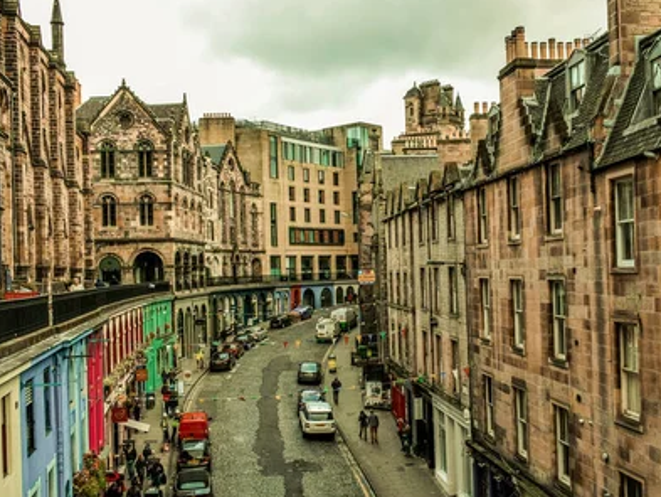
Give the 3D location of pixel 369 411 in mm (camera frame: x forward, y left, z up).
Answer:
(43264, -2079, -8729)

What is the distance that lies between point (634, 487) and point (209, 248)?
2619 inches

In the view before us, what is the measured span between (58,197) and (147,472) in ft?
58.1

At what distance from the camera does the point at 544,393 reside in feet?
66.1

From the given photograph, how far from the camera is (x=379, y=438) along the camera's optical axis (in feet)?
127

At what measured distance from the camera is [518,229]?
863 inches

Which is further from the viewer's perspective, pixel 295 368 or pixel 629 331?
pixel 295 368

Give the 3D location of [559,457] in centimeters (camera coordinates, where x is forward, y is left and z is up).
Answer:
(1943, -558, -509)

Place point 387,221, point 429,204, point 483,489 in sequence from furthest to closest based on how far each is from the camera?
point 387,221, point 429,204, point 483,489

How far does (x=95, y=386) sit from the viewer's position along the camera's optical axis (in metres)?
28.4

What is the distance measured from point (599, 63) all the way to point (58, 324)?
1504cm

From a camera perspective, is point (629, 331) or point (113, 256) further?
point (113, 256)

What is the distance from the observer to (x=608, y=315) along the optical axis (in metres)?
16.2

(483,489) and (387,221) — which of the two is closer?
(483,489)

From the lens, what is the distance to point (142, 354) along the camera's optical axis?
44684 millimetres

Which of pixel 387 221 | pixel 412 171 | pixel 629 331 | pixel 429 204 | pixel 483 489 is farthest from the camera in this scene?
pixel 412 171

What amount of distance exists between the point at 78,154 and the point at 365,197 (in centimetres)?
2911

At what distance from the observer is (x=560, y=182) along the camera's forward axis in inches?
739

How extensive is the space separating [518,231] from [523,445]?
5.91 metres

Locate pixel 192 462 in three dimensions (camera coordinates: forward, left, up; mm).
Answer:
(31728, 5318, -8274)

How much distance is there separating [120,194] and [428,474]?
3895 centimetres

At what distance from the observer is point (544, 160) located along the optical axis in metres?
19.5

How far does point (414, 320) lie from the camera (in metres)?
36.7
